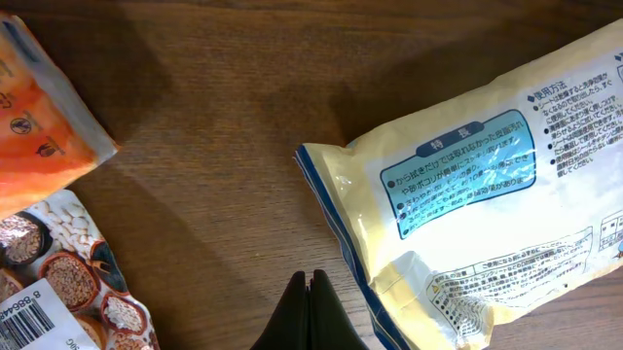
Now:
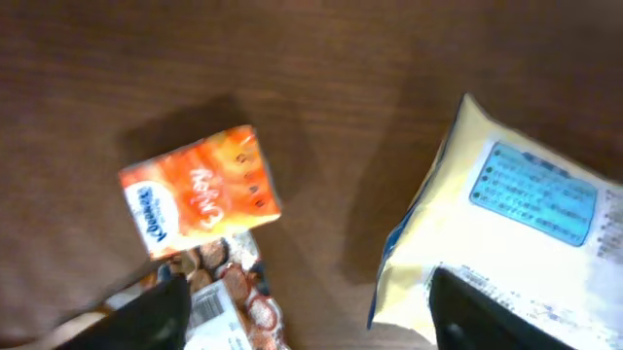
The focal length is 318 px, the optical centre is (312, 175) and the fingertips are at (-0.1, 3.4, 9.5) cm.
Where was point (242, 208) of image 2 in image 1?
[13, 163]
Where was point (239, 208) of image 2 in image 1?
[8, 164]
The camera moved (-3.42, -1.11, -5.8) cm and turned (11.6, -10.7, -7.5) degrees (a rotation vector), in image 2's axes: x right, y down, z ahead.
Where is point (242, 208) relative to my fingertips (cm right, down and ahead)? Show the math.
Match in image 1: (13, 163)
Lens distortion: small
With the camera's turn undone = (13, 163) rotated by (-11.6, 10.7, 7.5) degrees = (108, 195)
Shift in x = 108 - 242 = -134 px
Pixels from centre = 108 - 312 = -204 px
Depth = (focal length · move right - pixels from centre · move ahead) / shift = (318 · (-3.42) - (-204) · (-5.8)) / (-134) = (-1087.56 - 1183.2) / (-134) = -2270.76 / (-134) = 16.9 cm
Right of the camera = (x - centre x) · depth / focal length = (242 - 312) · 16.9 / 318 = -3.7 cm
Down from the camera = (y - centre y) · depth / focal length = (208 - 175) · 16.9 / 318 = 1.8 cm
From the fingertips = (right, down, depth) - fingertips = (-3.7, 1.8, 16.9) - (-0.1, 3.4, 9.5) = (-3.6, -1.6, 7.4) cm
Between the fingers? no
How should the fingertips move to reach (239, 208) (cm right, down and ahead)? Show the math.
Match in image 1: (8, 164)
Lens distortion: small
With the camera's turn undone = (8, 164) rotated by (-11.6, 10.7, 7.5) degrees = (104, 195)
Shift in x = 104 - 239 = -135 px
Pixels from centre = 104 - 312 = -208 px
Depth = (focal length · move right - pixels from centre · move ahead) / shift = (318 · (-3.42) - (-208) · (-5.8)) / (-135) = (-1087.56 - 1206.4) / (-135) = -2293.96 / (-135) = 17.0 cm
Right of the camera = (x - centre x) · depth / focal length = (239 - 312) · 17.0 / 318 = -3.9 cm
Down from the camera = (y - centre y) · depth / focal length = (208 - 175) · 17.0 / 318 = 1.8 cm
From the fingertips = (right, down, depth) - fingertips = (-3.9, 1.8, 17.0) - (-0.1, 3.4, 9.5) = (-3.8, -1.6, 7.5) cm
Between the fingers? no
